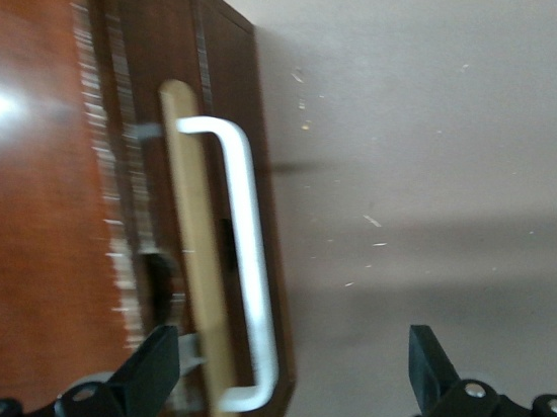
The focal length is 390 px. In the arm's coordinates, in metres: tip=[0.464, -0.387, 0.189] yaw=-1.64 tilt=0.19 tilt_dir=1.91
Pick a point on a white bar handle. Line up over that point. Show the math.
White bar handle: pixel (250, 248)
Spot straight below the gripper: (346, 223)
Offset right in the image ≈ -0.033 m
Offset up in the image ≈ 0.026 m, ignoring height (the point only appears below the landing spot because of the viewpoint)
Image right, in the arm's axes = (cos(yaw), sin(yaw)) = (cos(-1.64), sin(-1.64)) = (-0.069, -0.998)
Image up, in the arm's axes = (-sin(yaw), cos(yaw)) = (0.998, -0.069)
Move = offset right * image right + offset up * image up = -0.033 * (-0.069, -0.998) + 0.026 * (0.998, -0.069) = (0.028, 0.031) m
New position = tip + move = (0.464, -0.387) + (0.028, 0.031) = (0.492, -0.356) m
Length of the move = sqrt(0.028^2 + 0.031^2) = 0.042 m
Lined up before the move (within 0.02 m)? 0.042 >= 0.02, so no
